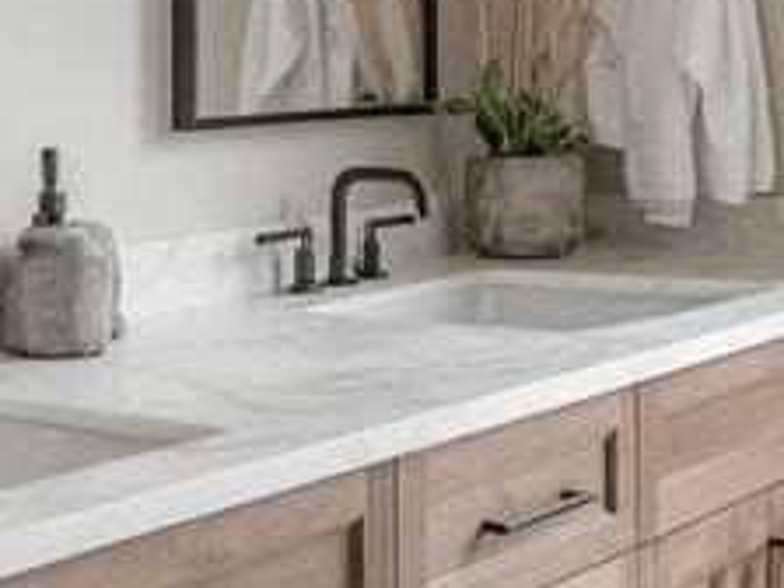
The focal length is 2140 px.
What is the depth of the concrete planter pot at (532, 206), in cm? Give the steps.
Endpoints: (463, 206), (585, 206)
Actual size ≈ 17.4 cm
Size in pixels = 585 − 463 = 122 px
Depth = focal length × actual size ÷ size in pixels = 2140 × 17.4 ÷ 122 = 305.2 cm
